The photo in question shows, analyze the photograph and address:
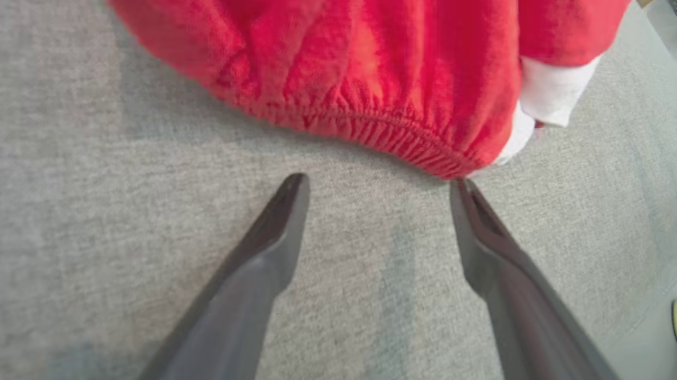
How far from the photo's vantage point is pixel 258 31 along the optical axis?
89mm

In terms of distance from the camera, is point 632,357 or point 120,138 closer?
point 120,138

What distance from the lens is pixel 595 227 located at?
180 mm

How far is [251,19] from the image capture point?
0.09 m

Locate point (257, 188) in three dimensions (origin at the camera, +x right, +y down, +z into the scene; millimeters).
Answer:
(-25, -1, 113)

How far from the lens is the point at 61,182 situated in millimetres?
89

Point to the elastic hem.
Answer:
[375, 131]

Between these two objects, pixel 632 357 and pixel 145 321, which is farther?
pixel 632 357

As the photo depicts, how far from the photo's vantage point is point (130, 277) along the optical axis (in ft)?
0.30

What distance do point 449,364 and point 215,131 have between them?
11.0cm

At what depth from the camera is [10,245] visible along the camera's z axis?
0.263 feet

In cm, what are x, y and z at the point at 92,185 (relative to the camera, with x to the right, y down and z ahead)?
(-6.2, -0.1, 9.3)

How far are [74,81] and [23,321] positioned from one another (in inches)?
2.39

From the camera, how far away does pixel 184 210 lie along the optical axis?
0.10m

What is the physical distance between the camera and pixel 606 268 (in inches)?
6.93

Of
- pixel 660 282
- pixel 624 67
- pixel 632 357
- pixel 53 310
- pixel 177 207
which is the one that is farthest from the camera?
pixel 632 357
